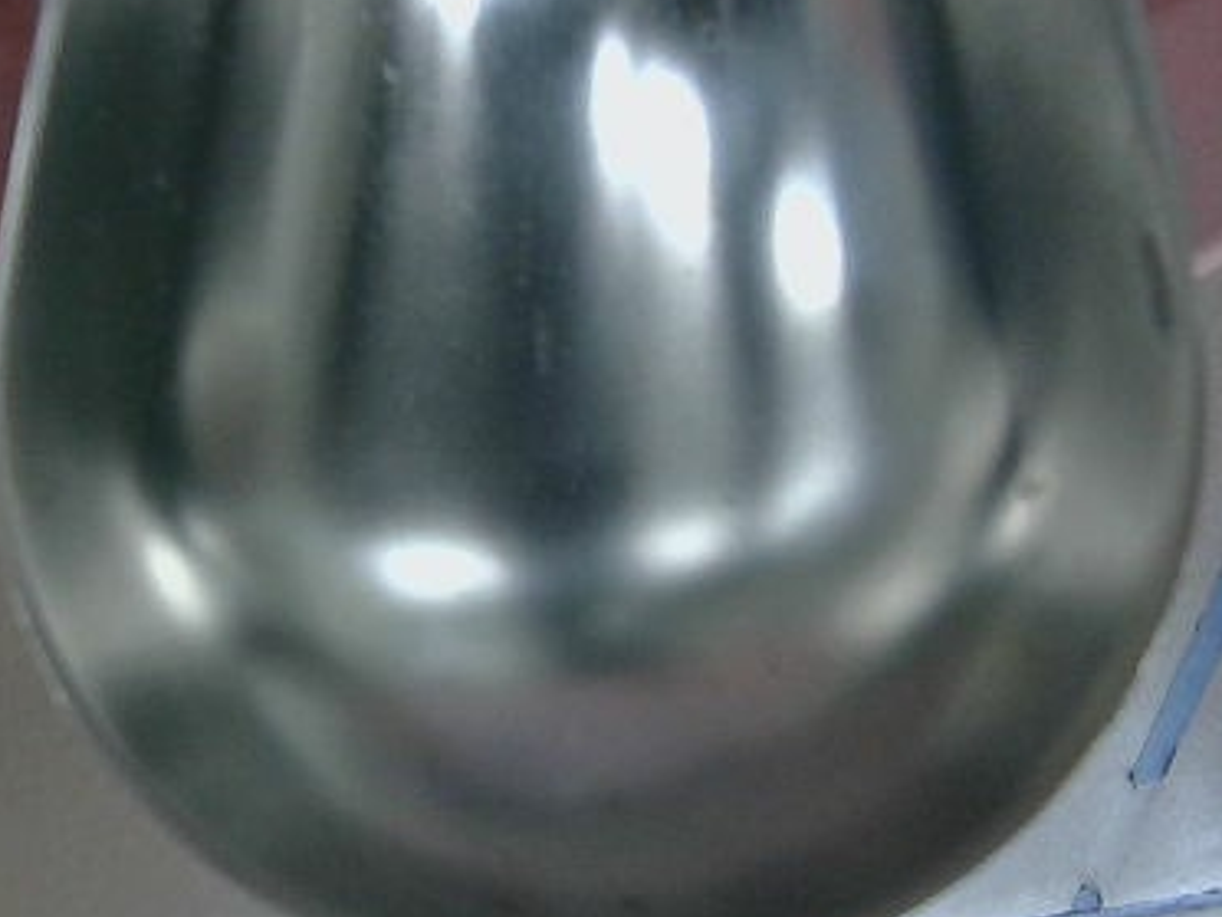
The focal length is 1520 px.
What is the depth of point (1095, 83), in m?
0.117
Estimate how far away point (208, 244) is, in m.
0.115
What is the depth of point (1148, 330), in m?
0.116
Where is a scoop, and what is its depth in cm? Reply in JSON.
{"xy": [596, 363], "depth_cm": 11.2}
